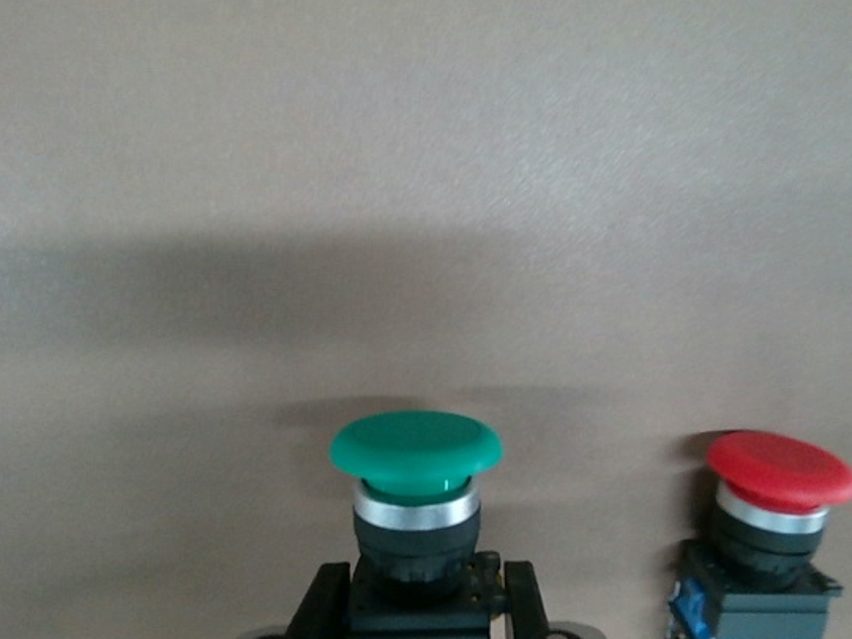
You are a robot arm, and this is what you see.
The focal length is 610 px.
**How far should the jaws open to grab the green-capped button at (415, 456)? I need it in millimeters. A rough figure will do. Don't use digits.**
thirty-six millimetres

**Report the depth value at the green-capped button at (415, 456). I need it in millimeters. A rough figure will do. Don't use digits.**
one hundred twenty-eight millimetres

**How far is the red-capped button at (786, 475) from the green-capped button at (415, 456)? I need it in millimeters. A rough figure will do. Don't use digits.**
one hundred two millimetres

